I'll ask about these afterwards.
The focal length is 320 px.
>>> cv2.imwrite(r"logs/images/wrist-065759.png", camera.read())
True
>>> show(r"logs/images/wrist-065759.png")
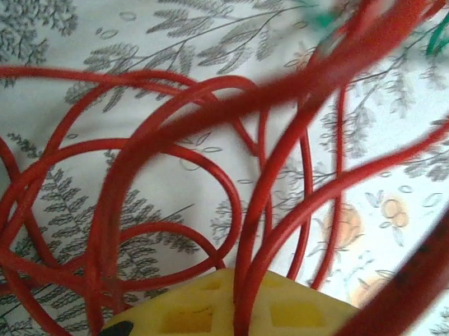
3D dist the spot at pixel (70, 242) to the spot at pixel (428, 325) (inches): 5.7
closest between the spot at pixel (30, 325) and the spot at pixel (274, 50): spot at pixel (30, 325)
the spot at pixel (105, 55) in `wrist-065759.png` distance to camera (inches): 4.5
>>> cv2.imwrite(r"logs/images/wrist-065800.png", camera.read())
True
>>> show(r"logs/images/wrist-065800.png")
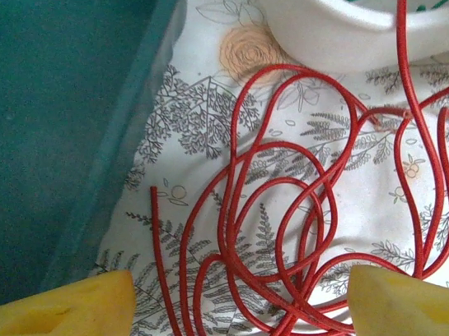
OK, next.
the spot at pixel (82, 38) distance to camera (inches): 7.1
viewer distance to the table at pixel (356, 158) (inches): 6.9
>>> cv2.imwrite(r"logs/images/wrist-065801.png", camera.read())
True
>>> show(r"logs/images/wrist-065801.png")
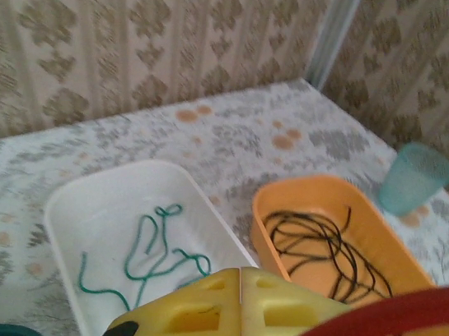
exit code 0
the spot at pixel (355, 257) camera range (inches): 16.6
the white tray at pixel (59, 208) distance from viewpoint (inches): 13.6
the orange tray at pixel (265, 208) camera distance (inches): 16.8
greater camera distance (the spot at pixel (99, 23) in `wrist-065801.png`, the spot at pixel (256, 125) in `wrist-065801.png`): spot at pixel (256, 125) in `wrist-065801.png`
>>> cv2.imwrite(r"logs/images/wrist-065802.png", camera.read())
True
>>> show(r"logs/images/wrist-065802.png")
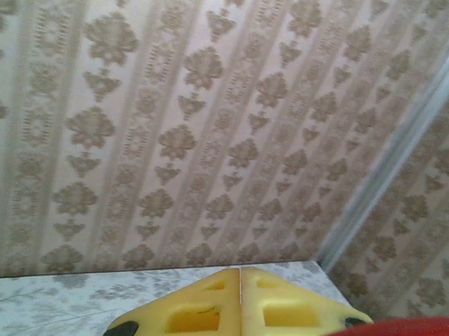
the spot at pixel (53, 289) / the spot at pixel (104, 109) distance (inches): 13.0
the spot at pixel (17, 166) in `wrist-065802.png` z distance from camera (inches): 18.8
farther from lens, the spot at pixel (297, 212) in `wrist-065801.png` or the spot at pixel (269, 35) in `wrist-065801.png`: spot at pixel (269, 35) in `wrist-065801.png`
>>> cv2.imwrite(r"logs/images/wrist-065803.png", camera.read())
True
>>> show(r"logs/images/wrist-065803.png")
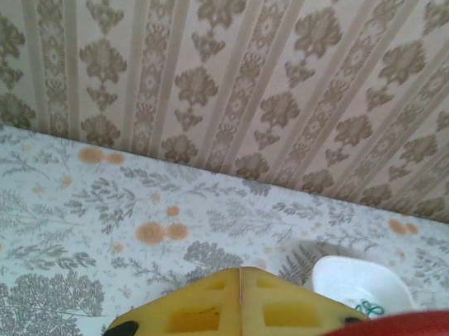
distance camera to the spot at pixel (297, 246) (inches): 21.6
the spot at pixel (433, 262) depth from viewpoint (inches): 24.1
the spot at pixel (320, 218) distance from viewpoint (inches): 23.9
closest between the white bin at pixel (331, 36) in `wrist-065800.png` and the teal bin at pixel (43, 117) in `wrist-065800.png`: white bin
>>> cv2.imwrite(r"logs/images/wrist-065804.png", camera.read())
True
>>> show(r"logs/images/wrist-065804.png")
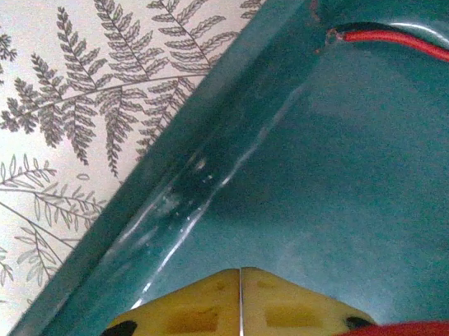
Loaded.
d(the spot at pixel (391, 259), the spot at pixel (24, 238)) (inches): 6.0
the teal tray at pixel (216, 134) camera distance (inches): 4.7
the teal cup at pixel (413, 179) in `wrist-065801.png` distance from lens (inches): 17.2
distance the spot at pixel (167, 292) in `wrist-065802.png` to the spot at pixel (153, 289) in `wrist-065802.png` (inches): 1.2
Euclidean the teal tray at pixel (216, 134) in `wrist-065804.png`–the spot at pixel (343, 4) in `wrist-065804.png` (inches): 2.6
